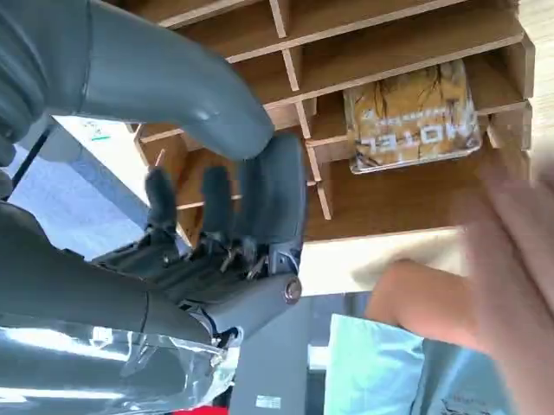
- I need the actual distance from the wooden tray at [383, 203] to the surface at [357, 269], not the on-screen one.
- approx. 34.1 centimeters
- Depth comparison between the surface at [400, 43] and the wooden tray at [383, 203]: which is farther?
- the wooden tray at [383, 203]
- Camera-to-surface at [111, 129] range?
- approx. 31.9 centimeters
